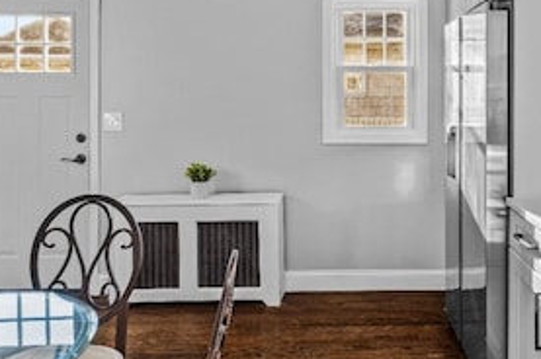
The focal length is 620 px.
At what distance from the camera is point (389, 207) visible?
14.2ft

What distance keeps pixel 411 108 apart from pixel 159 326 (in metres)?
2.13

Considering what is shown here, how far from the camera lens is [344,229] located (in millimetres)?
4395

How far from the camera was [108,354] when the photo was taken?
237cm

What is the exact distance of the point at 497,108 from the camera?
2.57 metres

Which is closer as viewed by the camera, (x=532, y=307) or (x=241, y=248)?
(x=532, y=307)

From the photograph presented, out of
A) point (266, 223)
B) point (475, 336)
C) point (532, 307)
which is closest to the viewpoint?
point (532, 307)

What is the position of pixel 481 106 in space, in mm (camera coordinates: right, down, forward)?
(973, -335, 2743)

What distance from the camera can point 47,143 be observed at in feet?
14.7

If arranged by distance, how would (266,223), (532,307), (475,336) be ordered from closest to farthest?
(532,307), (475,336), (266,223)

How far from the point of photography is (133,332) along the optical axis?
390 centimetres

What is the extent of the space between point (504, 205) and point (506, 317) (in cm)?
48

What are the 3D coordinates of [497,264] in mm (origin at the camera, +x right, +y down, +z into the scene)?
(985, 367, 2642)

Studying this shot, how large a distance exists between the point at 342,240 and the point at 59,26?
2443 mm

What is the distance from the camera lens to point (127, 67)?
441 cm

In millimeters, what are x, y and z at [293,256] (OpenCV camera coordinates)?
(183, 524, 4449)

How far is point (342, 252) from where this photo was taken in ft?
14.5

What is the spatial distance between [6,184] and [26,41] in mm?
970

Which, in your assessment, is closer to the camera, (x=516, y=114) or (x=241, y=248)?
(x=516, y=114)

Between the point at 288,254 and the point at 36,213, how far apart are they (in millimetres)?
1728

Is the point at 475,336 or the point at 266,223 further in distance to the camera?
the point at 266,223

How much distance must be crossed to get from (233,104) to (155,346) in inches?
64.2

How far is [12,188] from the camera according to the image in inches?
179
